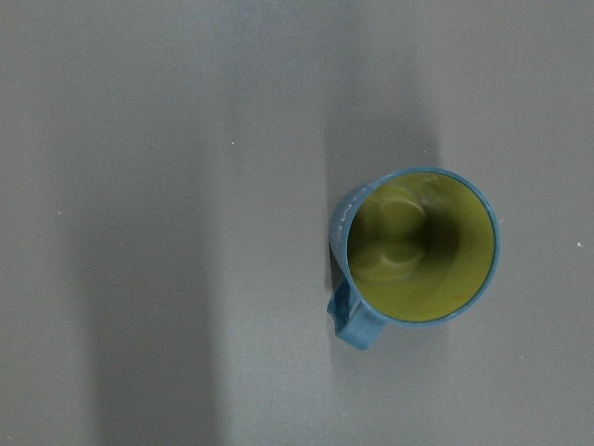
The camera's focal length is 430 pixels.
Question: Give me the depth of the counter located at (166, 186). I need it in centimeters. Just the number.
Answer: 31.4

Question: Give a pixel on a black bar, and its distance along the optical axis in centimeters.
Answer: no black bar in this image

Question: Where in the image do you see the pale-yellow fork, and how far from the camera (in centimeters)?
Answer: no pale-yellow fork in this image

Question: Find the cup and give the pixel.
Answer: (418, 246)

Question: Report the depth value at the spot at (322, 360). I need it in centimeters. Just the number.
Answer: 32.3

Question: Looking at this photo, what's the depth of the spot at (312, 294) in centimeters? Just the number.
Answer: 32.1

